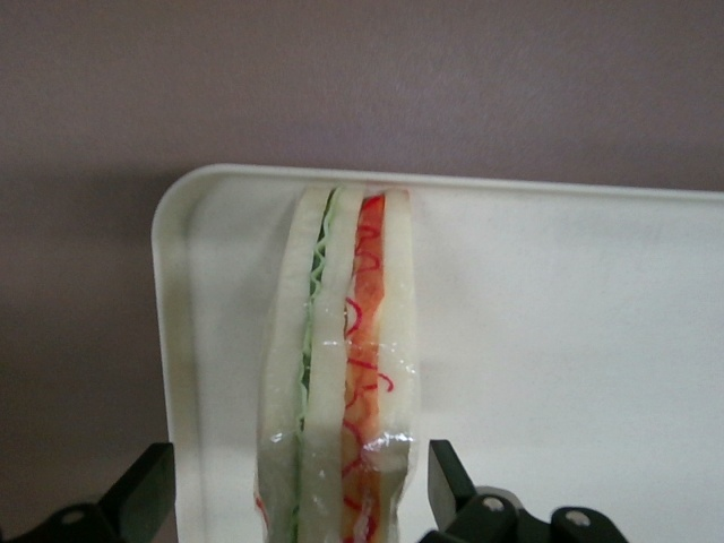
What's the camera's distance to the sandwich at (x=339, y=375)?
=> 0.134 meters
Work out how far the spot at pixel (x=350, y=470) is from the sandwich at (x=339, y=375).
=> 0.028 meters
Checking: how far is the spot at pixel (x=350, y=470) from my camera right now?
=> 0.129 meters
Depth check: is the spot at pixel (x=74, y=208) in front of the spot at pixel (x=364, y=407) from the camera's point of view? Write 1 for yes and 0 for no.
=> 0
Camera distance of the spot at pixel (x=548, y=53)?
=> 0.192 meters
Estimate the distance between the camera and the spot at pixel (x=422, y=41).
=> 0.188 meters
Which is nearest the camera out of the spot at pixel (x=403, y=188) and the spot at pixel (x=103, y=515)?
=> the spot at pixel (x=103, y=515)
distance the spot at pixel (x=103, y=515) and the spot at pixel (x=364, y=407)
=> 0.071 meters
